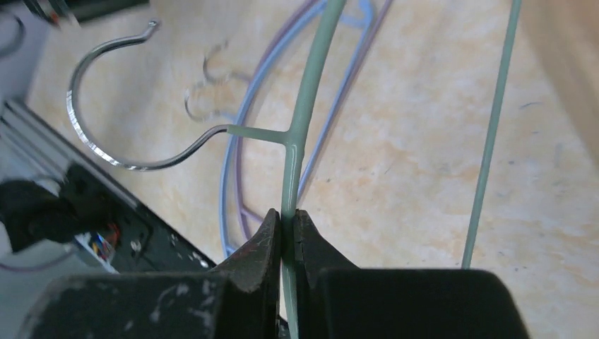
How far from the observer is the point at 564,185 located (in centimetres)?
29.2

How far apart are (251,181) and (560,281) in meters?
0.351

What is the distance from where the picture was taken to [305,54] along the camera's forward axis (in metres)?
0.371

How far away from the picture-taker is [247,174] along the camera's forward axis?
40.6 cm

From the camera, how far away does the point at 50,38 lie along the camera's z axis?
52.1cm

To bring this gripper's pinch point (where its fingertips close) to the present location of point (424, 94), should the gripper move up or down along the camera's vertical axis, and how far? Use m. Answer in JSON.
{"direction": "up", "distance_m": 0.103}

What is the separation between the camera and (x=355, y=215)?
1.184 ft

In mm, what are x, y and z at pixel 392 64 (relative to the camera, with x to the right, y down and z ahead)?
(103, -119, 339)

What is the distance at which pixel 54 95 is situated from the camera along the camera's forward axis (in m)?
0.526

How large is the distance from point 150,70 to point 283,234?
17.40 inches

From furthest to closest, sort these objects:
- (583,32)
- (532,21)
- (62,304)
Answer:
(532,21), (583,32), (62,304)

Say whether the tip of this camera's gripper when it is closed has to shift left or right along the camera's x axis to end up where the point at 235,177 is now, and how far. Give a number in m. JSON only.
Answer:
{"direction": "left", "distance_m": 0.082}

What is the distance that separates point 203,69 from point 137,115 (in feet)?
0.447

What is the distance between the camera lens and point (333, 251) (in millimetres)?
92

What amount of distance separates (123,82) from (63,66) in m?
0.144

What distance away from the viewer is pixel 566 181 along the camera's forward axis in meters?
0.291

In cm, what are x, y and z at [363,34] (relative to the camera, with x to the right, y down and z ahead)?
(7.3, -15.7, 34.7)

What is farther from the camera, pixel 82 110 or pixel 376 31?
pixel 82 110

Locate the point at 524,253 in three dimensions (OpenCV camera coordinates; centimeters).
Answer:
(22.7, 8.3, 30.6)

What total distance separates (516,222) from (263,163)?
0.288m

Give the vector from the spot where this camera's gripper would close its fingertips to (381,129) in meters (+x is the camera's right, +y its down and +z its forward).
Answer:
(0.097, -0.068, 0.197)

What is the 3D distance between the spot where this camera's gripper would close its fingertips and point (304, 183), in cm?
23.0

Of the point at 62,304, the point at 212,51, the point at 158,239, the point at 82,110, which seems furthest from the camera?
the point at 82,110

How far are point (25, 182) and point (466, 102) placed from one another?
54.1 cm

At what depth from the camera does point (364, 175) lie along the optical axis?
1.166 ft

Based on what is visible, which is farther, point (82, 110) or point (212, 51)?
point (82, 110)
